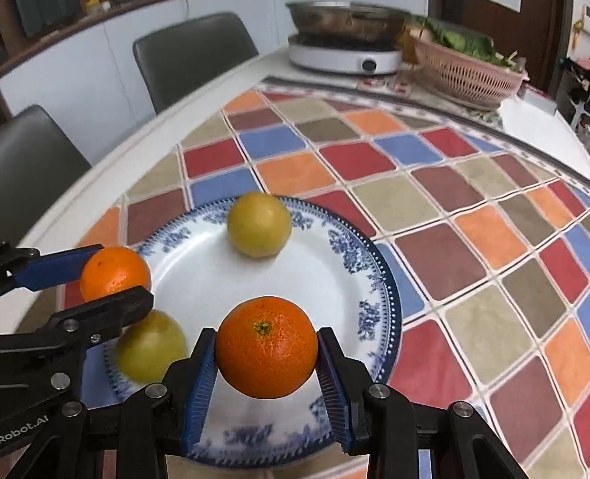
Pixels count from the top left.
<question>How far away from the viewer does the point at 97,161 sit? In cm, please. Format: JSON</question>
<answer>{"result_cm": 77.9}</answer>
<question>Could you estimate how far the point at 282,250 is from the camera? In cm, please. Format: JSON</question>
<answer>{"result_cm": 23.0}</answer>
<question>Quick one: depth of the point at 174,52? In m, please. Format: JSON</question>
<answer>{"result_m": 0.570}</answer>
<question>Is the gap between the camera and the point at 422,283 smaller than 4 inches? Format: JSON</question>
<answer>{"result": false}</answer>
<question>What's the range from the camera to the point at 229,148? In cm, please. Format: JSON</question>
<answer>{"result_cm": 34.1}</answer>
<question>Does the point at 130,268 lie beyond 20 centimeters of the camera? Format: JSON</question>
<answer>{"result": false}</answer>
